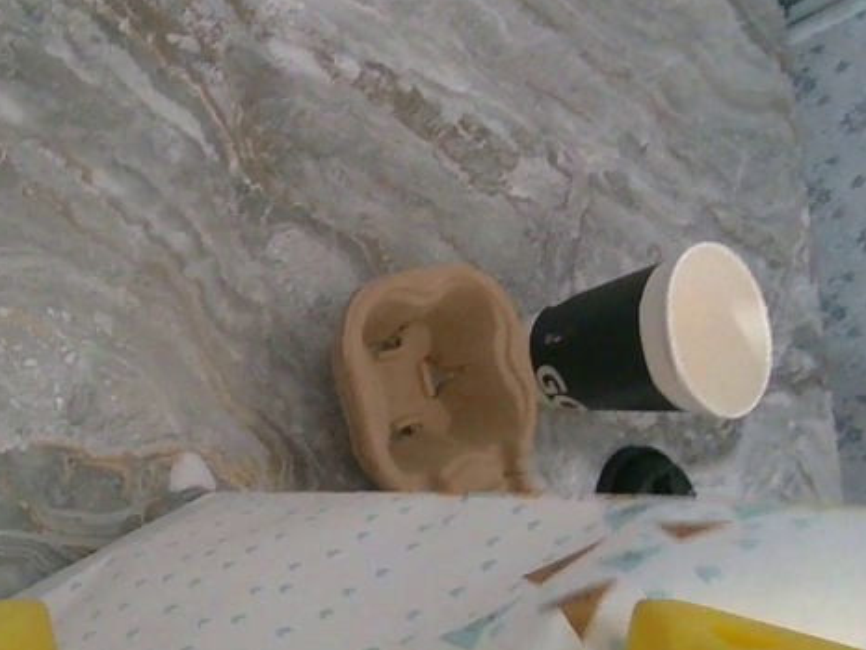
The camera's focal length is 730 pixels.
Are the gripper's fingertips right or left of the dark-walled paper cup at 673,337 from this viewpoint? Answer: Left.
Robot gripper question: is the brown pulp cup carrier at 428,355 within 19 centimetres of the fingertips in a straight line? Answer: Nope.
